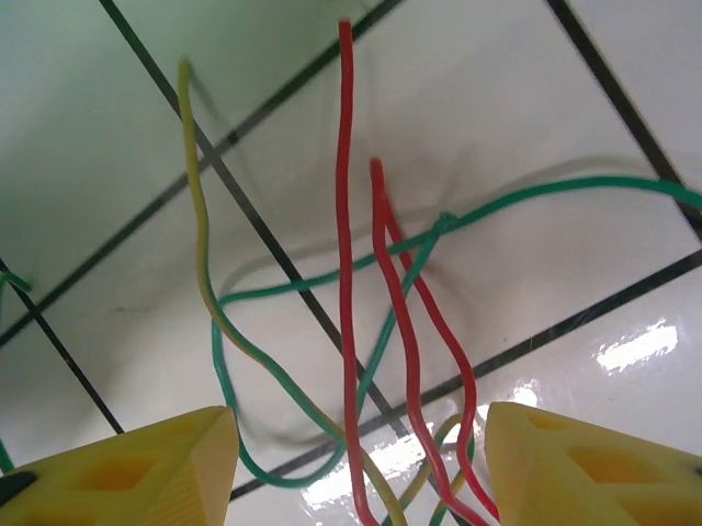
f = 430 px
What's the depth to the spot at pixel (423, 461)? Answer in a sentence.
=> The spot at pixel (423, 461) has a depth from the camera of 14.0 centimetres.
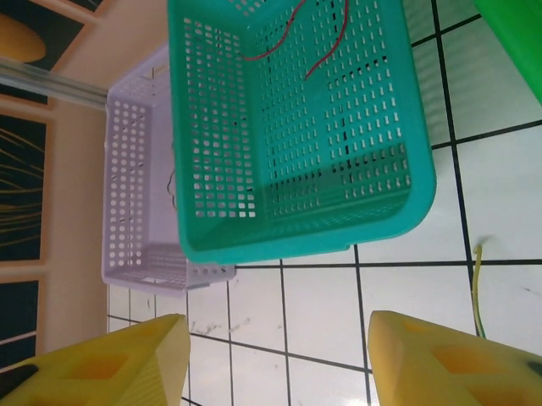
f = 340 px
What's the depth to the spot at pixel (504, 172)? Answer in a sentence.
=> The spot at pixel (504, 172) has a depth from the camera of 25.4 centimetres.
